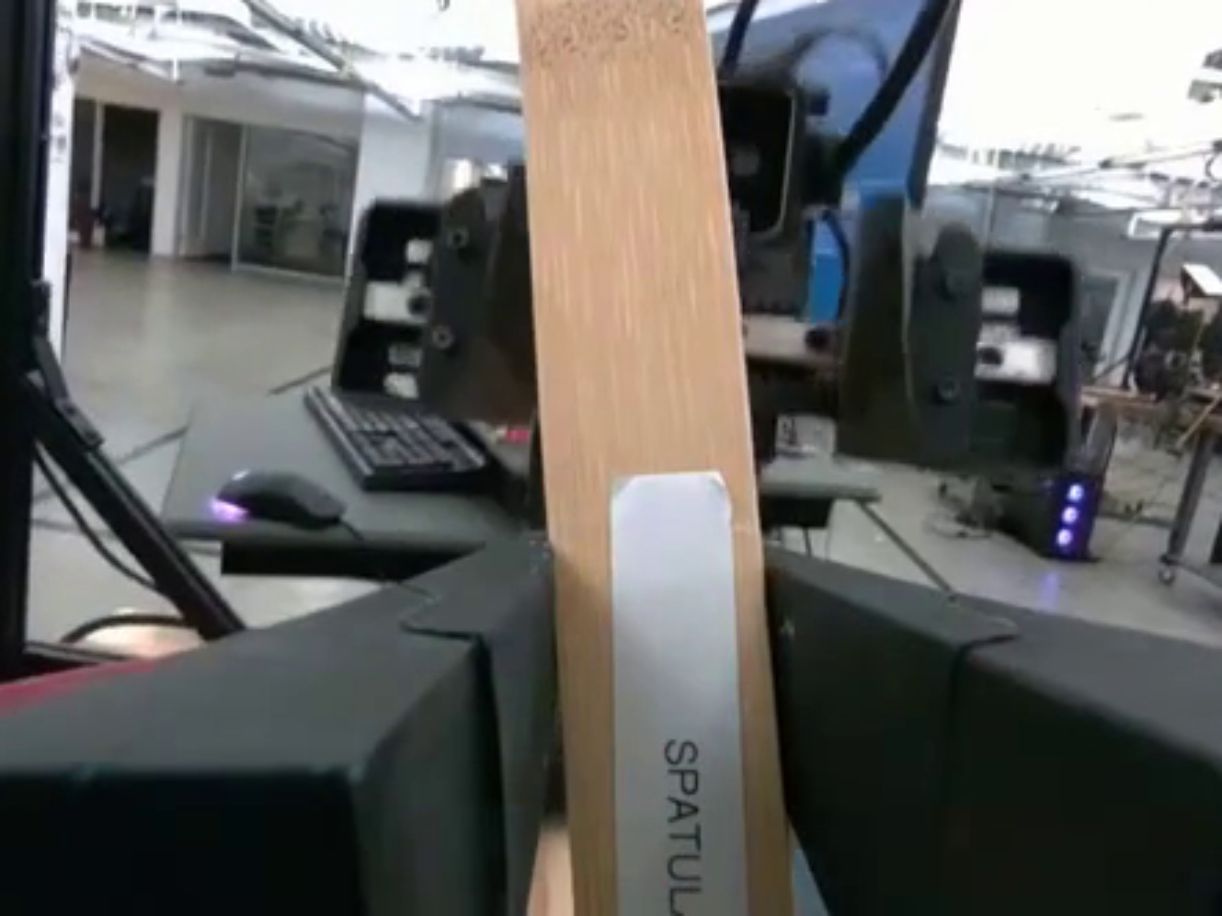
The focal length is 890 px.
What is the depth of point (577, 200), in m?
0.11
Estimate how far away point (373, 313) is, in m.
0.24
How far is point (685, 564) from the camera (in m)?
0.09
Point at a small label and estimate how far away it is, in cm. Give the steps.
Pixel: (674, 624)
Endpoints: (615, 696), (739, 693)
Size in the image = sqrt((739 - 615)**2 + (696 - 693)**2) = 124 px
Physical size ~ 1.3 cm
Distance from the camera = focal length * physical size / size in the image = 890 * 1.3 / 124 = 9.3 cm
